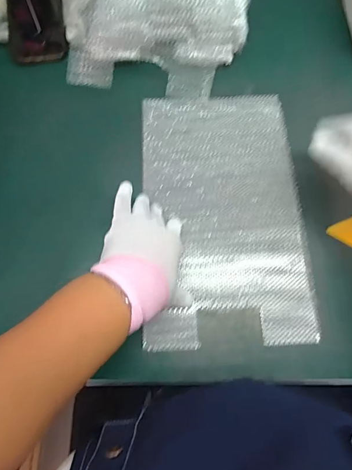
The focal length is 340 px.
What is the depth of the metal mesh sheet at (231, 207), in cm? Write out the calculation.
Endpoints: (266, 95), (266, 345)
True size ≈ 32.5 cm
Size in the image = 345 − 95 = 250 px
Distance = focal length × true size / size in the image = 340 × 32.5 / 250 = 44.2 cm
